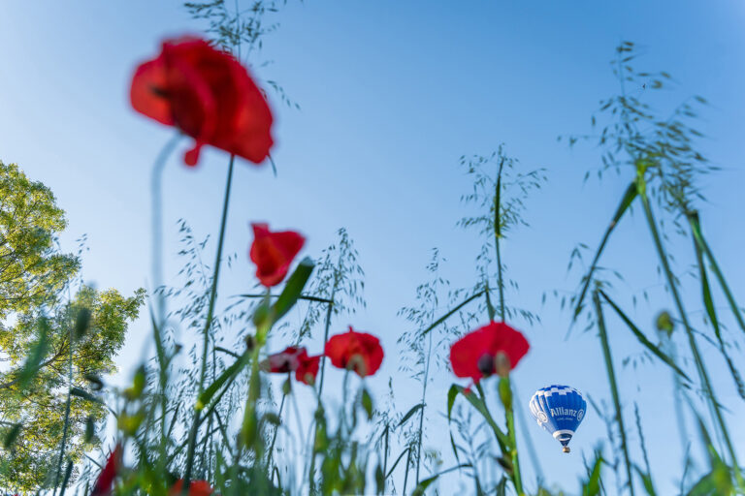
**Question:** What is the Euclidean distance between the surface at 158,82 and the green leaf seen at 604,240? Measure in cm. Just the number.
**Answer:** 30.7

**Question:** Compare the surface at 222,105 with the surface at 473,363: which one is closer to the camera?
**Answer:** surface at 222,105

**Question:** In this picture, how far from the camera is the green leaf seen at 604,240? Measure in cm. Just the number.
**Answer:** 54.8

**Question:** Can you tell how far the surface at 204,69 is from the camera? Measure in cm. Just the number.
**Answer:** 49.8

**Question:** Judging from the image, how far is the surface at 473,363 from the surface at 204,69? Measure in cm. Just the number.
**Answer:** 30.5

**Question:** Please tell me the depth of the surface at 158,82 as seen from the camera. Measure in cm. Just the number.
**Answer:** 50.0

